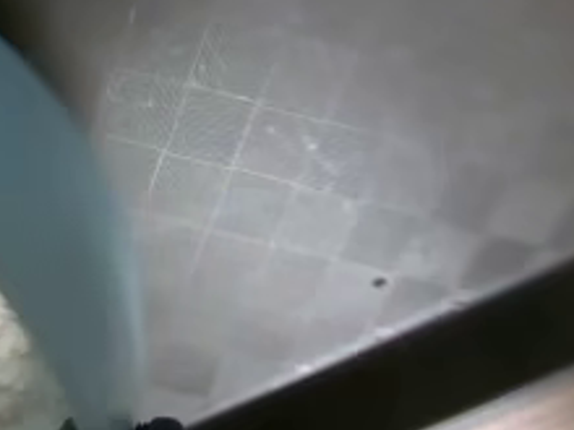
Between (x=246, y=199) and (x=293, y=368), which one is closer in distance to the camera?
(x=246, y=199)

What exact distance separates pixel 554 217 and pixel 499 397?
36 millimetres

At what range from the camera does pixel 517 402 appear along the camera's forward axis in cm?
17.9

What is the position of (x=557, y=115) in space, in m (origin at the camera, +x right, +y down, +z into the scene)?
(0.046, -0.018, 0.160)

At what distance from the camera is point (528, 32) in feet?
0.494

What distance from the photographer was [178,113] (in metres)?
0.143

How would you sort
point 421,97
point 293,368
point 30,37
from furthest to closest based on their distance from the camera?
point 293,368 → point 421,97 → point 30,37

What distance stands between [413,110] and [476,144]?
1.4cm

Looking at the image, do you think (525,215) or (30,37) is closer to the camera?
(30,37)

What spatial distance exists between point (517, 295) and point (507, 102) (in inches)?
1.62

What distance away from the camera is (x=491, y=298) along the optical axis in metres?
0.177

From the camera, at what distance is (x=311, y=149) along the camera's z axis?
0.152m

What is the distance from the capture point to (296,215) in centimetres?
15.8

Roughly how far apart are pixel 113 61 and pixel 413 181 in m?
0.059

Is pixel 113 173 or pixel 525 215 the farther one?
pixel 525 215

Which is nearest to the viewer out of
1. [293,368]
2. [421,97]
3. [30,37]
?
[30,37]

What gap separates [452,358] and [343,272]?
3.0 centimetres

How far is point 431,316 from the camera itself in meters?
0.176

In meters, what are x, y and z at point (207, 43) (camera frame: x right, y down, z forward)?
(-0.013, -0.028, 0.138)

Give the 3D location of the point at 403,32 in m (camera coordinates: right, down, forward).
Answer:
(0.019, -0.030, 0.145)

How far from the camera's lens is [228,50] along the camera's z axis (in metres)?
0.139

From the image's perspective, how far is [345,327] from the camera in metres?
0.173

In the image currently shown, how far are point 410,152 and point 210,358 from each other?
0.055m
